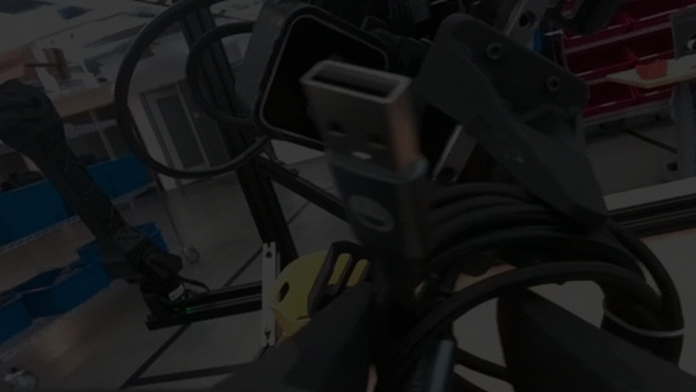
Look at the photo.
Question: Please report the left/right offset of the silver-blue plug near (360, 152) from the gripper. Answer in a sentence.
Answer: The arm's lateral step to align the jaws with the silver-blue plug near (360, 152) is 1.5 cm to the left.

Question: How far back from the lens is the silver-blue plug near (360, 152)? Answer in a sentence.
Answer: The camera depth at the silver-blue plug near (360, 152) is 7.2 cm.

